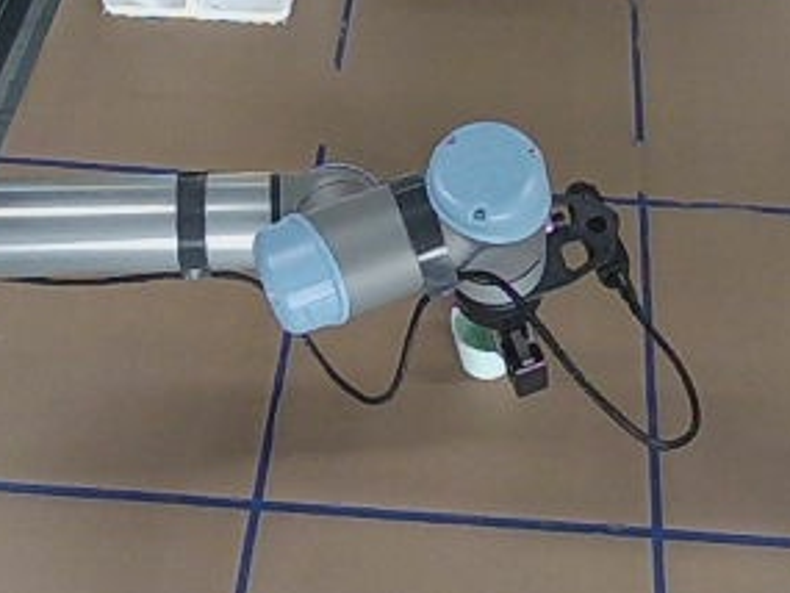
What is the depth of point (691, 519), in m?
1.01
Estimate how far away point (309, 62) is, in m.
1.37
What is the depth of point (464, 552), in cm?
99.8
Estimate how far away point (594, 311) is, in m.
1.15
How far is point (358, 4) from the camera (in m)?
1.43
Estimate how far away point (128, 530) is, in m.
1.01
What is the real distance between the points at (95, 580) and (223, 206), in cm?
45.8
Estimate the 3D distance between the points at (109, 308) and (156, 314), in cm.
5.5
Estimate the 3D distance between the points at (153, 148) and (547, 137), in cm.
49.5
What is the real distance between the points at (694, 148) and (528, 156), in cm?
70.2
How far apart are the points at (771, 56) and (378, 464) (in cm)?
76.9
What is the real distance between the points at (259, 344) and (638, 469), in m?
0.43
